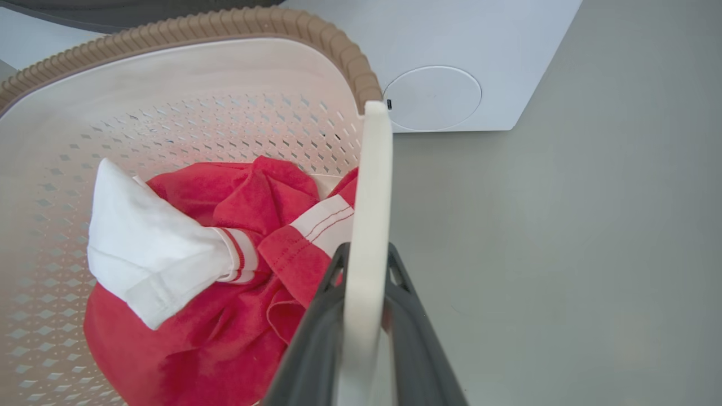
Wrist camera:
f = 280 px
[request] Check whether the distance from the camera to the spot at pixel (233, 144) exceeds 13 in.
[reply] no
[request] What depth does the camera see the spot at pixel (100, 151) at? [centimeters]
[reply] about 20.2 cm
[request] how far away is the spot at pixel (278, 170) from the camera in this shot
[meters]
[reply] about 0.199 m
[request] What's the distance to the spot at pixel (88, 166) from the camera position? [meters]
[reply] about 0.203 m
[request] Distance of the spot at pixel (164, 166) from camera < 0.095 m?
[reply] no
